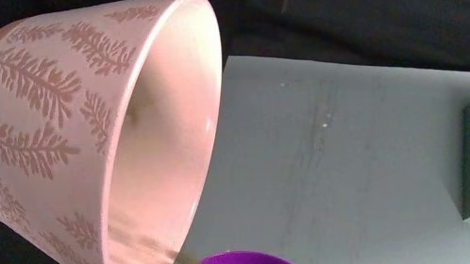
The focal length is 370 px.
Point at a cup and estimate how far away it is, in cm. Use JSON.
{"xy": [85, 107], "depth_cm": 10.5}
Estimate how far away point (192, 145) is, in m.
0.222
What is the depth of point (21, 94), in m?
0.117
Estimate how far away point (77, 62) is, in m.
0.112
